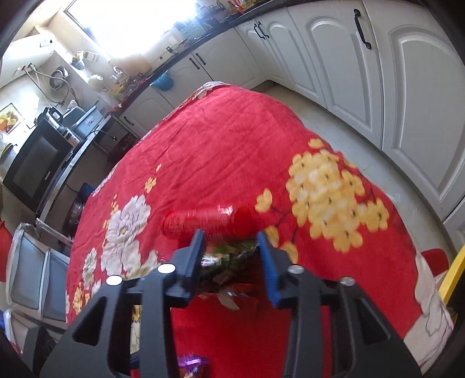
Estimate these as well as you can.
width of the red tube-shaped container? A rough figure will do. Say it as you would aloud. twenty-seven millimetres
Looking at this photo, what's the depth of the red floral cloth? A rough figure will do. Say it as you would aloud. two hundred nineteen millimetres
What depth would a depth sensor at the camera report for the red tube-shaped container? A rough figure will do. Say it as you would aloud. one hundred thirty-four millimetres
